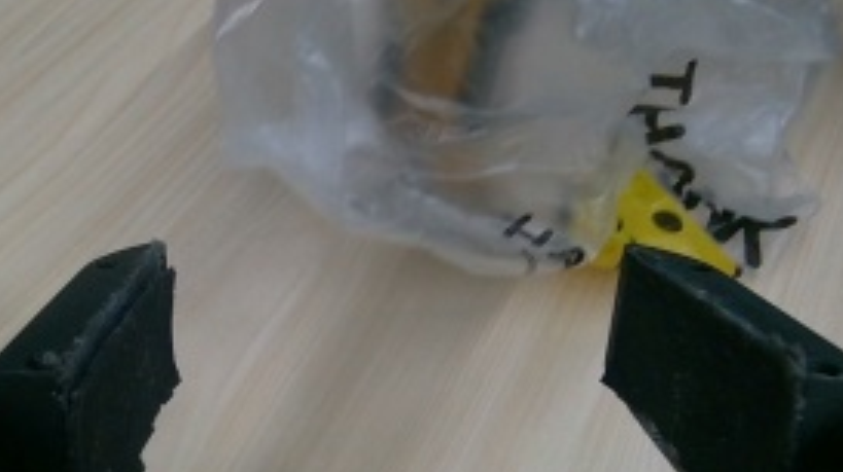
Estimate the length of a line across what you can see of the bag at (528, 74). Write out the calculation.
Physical span ≈ 24.4 cm
Edge pixels: (217, 74), (810, 74)
Span in pixels = 810 − 217 = 593 px
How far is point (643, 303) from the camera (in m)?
0.093
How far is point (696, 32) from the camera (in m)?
0.259
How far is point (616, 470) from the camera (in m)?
0.238
